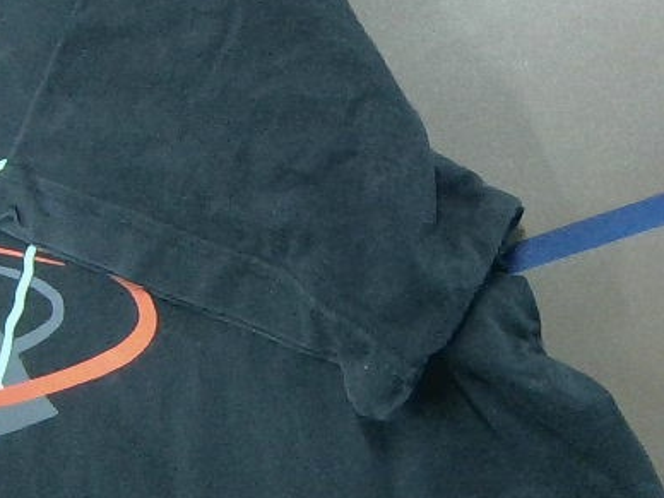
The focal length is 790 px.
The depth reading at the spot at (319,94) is 10.5 inches.
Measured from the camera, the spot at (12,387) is 12.6 inches away.
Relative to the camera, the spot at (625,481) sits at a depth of 9.5 inches.
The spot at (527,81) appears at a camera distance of 10.6 inches.
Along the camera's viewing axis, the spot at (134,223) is 11.9 inches out.
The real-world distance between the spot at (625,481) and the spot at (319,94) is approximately 6.2 inches.
